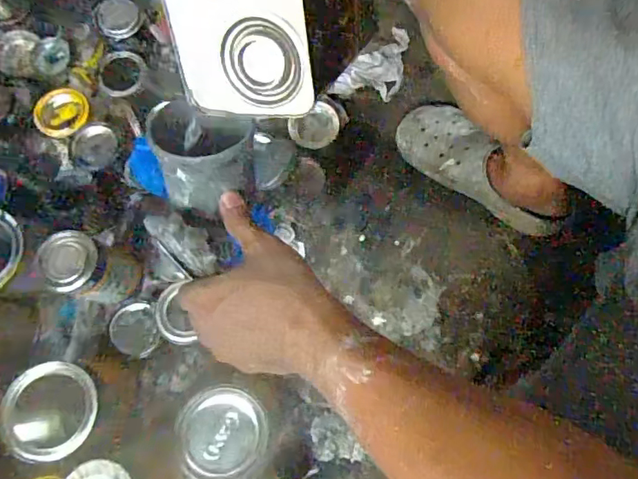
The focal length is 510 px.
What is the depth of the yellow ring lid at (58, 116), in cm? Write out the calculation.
Edge pixels: (32, 113), (91, 113)
Actual size ≈ 8.5 cm
Size in the image = 91 − 32 = 59 px
Depth = focal length × actual size ÷ size in the image = 510 × 8.5 ÷ 59 = 73.5 cm
